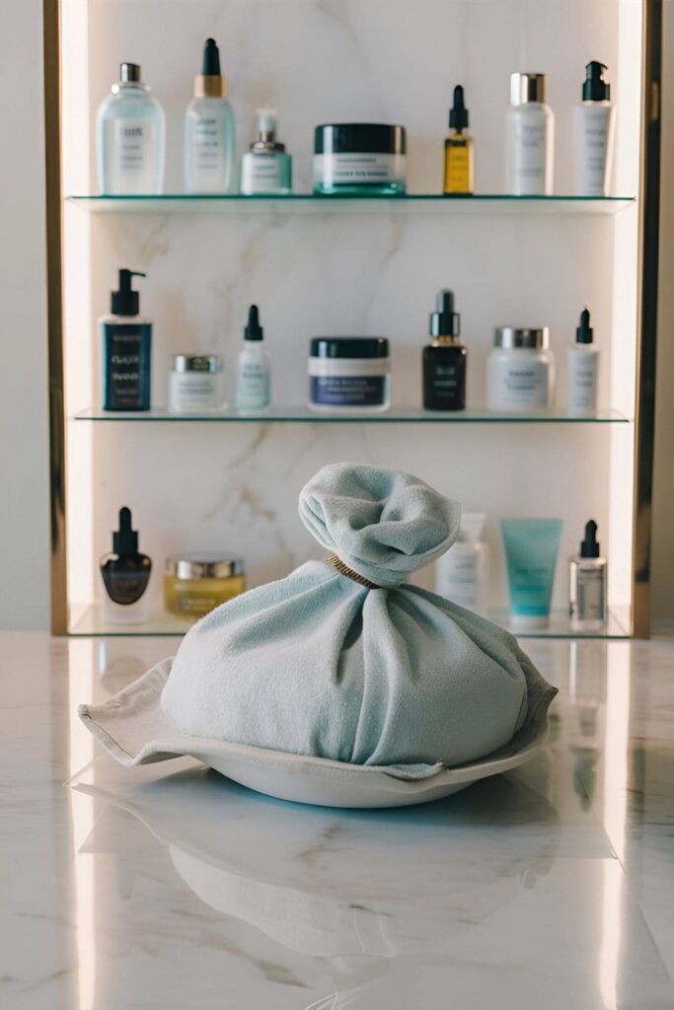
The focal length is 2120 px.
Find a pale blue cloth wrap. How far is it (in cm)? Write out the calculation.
Location: (359, 645)
Edges: (174, 661), (510, 636)
Size in the image = sqrt((510 - 174)**2 + (661 - 636)**2) = 337 px
Physical size ~ 25.0 cm
Depth = focal length * physical size / size in the image = 2120 * 25.0 / 337 = 157.3 cm
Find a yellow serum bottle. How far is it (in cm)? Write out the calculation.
Location: (458, 150)
Edges: (458, 194), (459, 84)
Size in the image = sqrt((459 - 458)**2 + (194 - 84)**2) = 110 px
Physical size ~ 10.7 cm
Depth = focal length * physical size / size in the image = 2120 * 10.7 / 110 = 206.2 cm
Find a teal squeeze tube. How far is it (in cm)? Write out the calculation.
Location: (531, 568)
Edges: (530, 627), (532, 519)
Size in the image = sqrt((532 - 530)**2 + (627 - 519)**2) = 108 px
Physical size ~ 10.8 cm
Depth = focal length * physical size / size in the image = 2120 * 10.8 / 108 = 212.0 cm
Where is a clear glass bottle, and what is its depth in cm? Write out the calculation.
Location: (209, 131)
Edges: (209, 192), (211, 38)
Size in the image = sqrt((211 - 209)**2 + (192 - 38)**2) = 154 px
Physical size ~ 14.9 cm
Depth = focal length * physical size / size in the image = 2120 * 14.9 / 154 = 205.1 cm
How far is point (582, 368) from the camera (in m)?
2.081
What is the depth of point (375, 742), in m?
1.533
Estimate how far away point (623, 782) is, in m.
1.655
